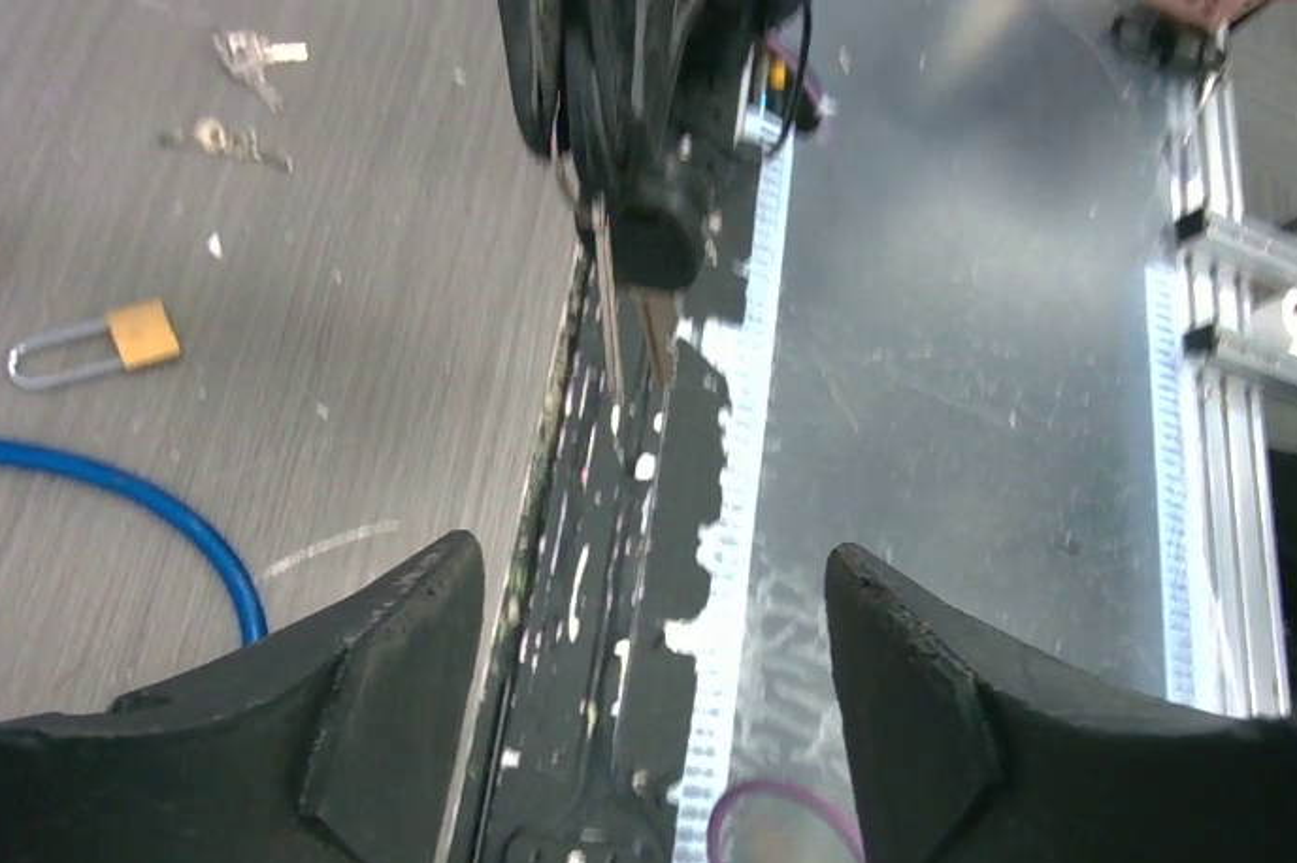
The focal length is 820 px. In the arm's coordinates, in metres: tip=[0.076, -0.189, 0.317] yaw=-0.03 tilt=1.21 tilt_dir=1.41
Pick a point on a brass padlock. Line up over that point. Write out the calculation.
Brass padlock: at (98, 343)
Where the gripper would land: (468, 661)
Gap right in the image ~ -0.193 m
Gap up in the image ~ 0.148 m
Image right, in the arm's axes = (cos(yaw), sin(yaw)) = (cos(-0.03), sin(-0.03)) = (1.000, -0.030)
Image up, in the arm's axes = (-sin(yaw), cos(yaw)) = (0.030, 1.000)
Move = gap right * image right + gap up * image up = -0.193 * (1.000, -0.030) + 0.148 * (0.030, 1.000) = (-0.189, 0.154) m
Goal = tip + move = (0.076, -0.189) + (-0.189, 0.154) = (-0.113, -0.035) m
Length of the move = sqrt((-0.189)**2 + 0.154**2) = 0.244 m
Lined up already (within 0.02 m)? 0.244 >= 0.02, so no
